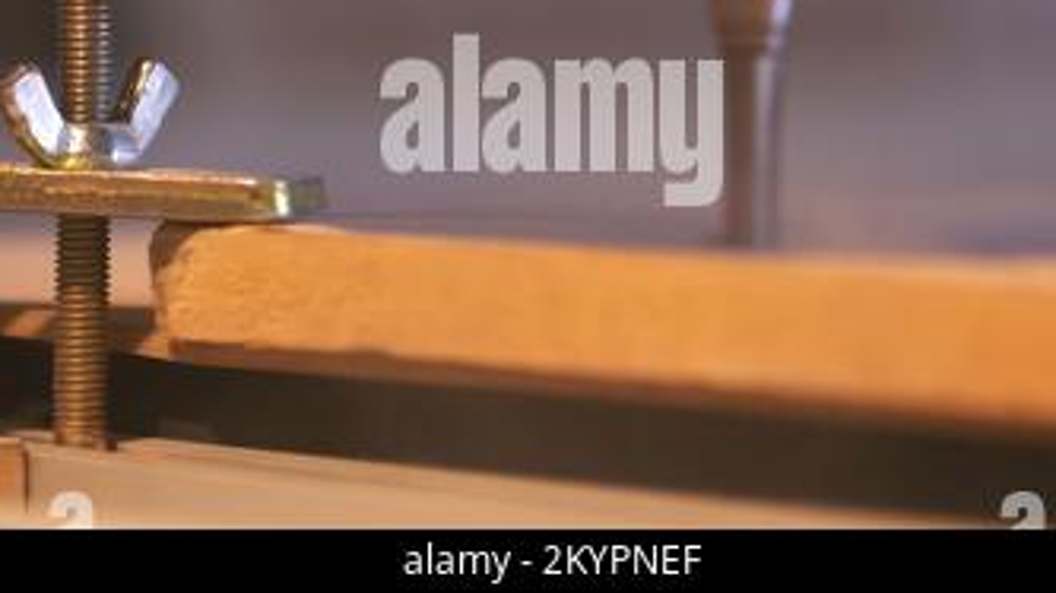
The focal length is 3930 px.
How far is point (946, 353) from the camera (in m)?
0.547
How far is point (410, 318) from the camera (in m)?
0.579
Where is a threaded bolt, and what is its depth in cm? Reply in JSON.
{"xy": [80, 229], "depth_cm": 62.4}
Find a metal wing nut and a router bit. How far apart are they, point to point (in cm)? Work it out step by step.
Metal wing nut: at (87, 137), depth ≈ 62.1 cm
Router bit: at (753, 93), depth ≈ 58.8 cm
Offset in the image plane ≈ 10.4 cm
Depth offset = 62.1 − 58.8 = 3.3 cm
Distance = √(offset in the image plane² + depth offset²) = √(10.4² + 3.3²) = 10.9 cm
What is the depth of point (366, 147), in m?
0.695
